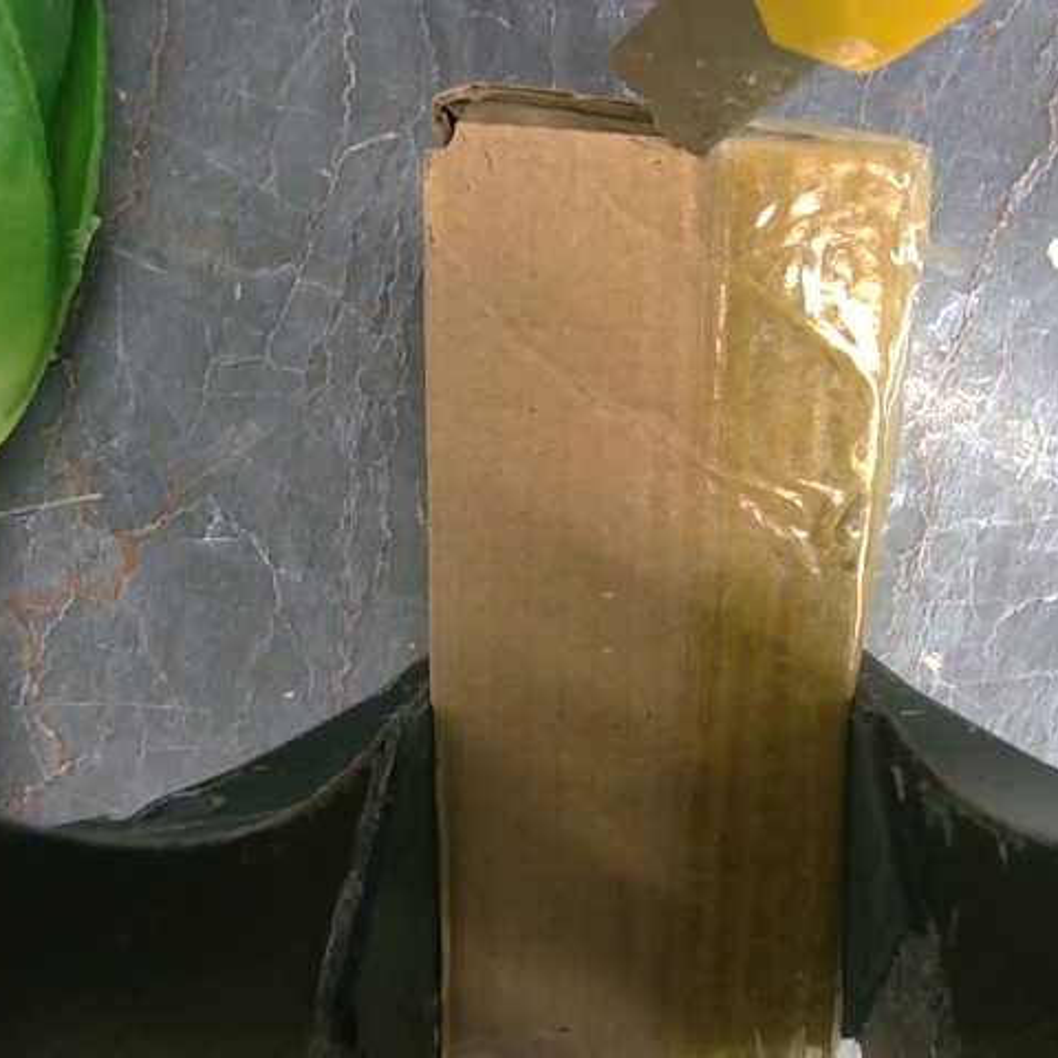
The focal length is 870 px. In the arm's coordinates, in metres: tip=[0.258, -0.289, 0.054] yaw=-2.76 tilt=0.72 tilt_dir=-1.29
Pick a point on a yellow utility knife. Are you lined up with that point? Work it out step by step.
Yellow utility knife: pixel (710, 60)
Where the gripper would land if it went straight down: (643, 643)
Gap right in the picture: about 0.002 m
Gap up in the picture: about 0.072 m
Picture right, in the arm's axes = (cos(yaw), sin(yaw)) = (cos(-2.76), sin(-2.76)) = (-0.928, -0.372)
Picture up, in the arm's axes = (-sin(yaw), cos(yaw)) = (0.372, -0.928)
Move = gap right * picture right + gap up * picture up = 0.002 * (-0.928, -0.372) + 0.072 * (0.372, -0.928) = (0.025, -0.068) m
New position = tip + move = (0.258, -0.289) + (0.025, -0.068) = (0.283, -0.357) m
Length of the move = sqrt(0.025^2 + (-0.068)^2) = 0.072 m
Lined up (within 0.02 m)? 0.072 >= 0.02, so no
